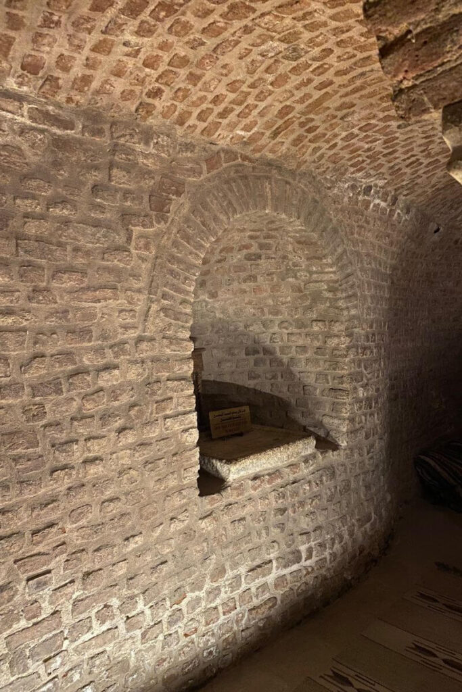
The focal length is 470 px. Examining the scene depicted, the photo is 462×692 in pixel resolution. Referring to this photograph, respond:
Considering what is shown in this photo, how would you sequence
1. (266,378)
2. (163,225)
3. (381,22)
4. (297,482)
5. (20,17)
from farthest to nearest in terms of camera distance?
(266,378) → (297,482) → (163,225) → (20,17) → (381,22)

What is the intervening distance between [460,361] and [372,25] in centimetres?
662

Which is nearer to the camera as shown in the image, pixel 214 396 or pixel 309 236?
pixel 309 236

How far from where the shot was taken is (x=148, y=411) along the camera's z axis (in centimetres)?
278

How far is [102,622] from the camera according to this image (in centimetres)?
258

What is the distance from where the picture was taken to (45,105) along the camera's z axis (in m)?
2.33

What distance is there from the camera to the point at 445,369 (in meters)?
6.80

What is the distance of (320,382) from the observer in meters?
4.46

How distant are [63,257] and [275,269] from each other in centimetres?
230

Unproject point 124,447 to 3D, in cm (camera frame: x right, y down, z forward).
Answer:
(-61, 58, 267)

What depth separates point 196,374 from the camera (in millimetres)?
4539

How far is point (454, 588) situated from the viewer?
417cm

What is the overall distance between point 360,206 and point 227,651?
3754mm

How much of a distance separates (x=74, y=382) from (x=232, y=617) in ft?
6.74

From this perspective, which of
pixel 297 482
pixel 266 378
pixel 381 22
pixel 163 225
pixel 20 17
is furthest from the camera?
pixel 266 378

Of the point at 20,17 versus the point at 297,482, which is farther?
the point at 297,482

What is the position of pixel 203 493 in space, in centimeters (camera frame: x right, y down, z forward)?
(-19, 100, 318)

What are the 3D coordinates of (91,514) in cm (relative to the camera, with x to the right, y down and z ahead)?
(-75, 91, 254)

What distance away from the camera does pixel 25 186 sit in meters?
2.28

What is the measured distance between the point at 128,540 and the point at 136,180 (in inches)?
81.0

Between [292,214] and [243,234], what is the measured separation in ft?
1.63

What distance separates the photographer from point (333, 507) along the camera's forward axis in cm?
417

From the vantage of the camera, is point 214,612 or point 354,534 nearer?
point 214,612
